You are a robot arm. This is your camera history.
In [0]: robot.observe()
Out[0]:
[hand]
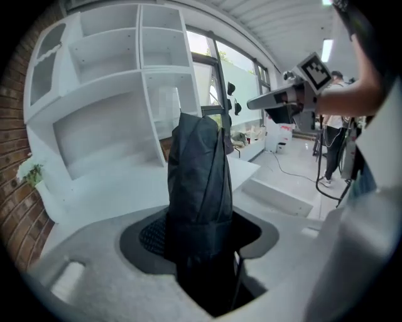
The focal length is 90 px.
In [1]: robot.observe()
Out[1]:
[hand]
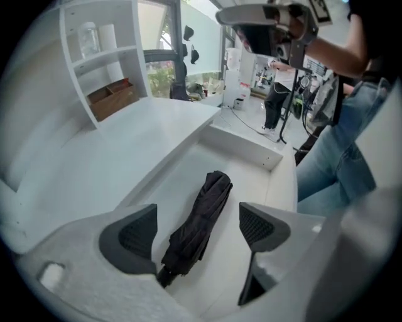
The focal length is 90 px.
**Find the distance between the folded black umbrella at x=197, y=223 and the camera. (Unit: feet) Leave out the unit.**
0.5

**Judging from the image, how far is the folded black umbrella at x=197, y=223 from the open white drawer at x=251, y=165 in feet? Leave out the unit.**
0.8

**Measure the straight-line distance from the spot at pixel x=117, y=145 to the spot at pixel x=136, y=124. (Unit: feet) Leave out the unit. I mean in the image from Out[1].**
0.3

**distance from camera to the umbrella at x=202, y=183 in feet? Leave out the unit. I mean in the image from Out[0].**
0.3

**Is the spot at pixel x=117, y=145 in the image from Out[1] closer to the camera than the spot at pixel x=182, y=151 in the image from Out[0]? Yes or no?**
no

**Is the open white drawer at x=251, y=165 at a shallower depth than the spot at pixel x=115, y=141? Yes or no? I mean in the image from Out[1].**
no

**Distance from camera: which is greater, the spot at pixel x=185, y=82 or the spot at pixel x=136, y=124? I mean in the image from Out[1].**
spot at pixel x=185, y=82

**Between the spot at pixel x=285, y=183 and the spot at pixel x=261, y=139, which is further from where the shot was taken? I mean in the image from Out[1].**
spot at pixel x=261, y=139

